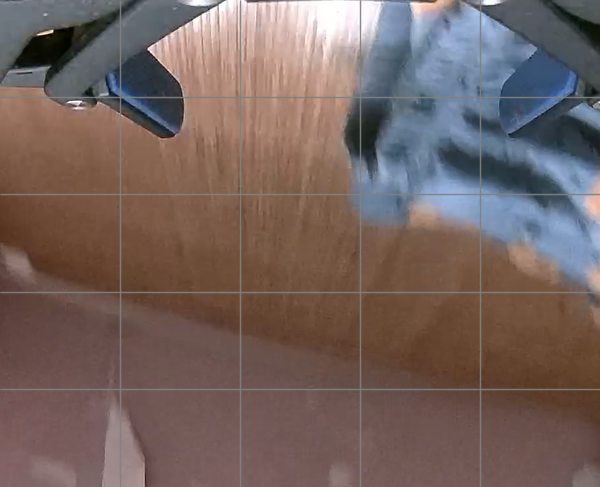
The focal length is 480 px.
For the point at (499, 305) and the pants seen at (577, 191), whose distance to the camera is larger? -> the point at (499, 305)
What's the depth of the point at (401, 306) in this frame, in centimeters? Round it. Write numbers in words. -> thirty-nine centimetres
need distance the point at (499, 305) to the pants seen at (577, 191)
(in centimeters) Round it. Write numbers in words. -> nineteen centimetres
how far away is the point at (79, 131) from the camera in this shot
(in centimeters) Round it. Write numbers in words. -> thirty centimetres
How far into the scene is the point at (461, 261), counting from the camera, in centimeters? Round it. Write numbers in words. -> thirty-two centimetres
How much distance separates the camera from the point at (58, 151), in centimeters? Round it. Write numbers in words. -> thirty-three centimetres
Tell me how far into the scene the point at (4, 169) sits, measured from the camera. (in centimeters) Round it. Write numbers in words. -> thirty-seven centimetres
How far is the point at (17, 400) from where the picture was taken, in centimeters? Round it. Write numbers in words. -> fifty-two centimetres
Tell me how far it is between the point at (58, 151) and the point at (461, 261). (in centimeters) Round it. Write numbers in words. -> thirty centimetres
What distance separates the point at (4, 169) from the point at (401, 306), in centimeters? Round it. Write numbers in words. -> thirty-six centimetres
